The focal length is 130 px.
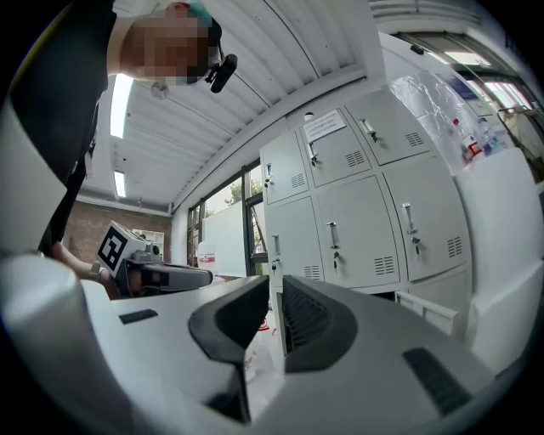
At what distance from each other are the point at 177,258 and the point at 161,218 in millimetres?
1610

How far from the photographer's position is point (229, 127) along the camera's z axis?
1703mm

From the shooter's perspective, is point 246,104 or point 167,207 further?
point 167,207

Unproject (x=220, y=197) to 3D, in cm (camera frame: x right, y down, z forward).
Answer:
(-124.5, -39.4, 279.8)

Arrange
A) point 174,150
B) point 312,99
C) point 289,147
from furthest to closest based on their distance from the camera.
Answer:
point 174,150 > point 312,99 > point 289,147

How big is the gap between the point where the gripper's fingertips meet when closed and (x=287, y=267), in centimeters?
53.6

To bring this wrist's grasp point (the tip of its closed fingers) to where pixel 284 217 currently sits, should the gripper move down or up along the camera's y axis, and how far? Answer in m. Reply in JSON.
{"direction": "up", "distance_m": 0.041}

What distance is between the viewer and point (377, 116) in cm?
42.1

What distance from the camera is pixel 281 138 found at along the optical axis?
0.761 meters

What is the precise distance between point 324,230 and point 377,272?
0.266 meters

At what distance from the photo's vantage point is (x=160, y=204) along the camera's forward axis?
3.714 m

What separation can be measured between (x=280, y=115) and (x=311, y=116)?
1015 millimetres

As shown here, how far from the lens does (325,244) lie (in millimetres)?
509

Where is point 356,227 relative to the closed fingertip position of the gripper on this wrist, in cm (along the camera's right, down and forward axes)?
(32.3, -0.4, 34.0)

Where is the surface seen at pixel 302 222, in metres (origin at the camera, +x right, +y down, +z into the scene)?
(0.128, 0.035, 0.592)

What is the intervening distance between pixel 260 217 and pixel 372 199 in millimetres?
1627

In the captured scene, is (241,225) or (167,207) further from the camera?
(167,207)

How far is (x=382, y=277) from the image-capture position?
35.5 centimetres

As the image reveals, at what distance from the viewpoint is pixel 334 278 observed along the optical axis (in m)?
0.462

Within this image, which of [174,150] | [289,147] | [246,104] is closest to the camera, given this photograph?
[289,147]

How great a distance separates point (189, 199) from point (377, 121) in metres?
4.172

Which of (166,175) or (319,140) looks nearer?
(319,140)

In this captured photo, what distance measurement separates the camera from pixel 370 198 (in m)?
0.429

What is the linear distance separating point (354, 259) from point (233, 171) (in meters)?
2.456

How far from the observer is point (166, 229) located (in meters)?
3.724

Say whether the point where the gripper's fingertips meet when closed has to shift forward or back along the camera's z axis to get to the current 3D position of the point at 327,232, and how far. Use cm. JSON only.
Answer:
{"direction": "forward", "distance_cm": 40.6}

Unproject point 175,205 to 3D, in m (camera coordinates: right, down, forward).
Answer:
(-3.461, -0.331, 3.815)
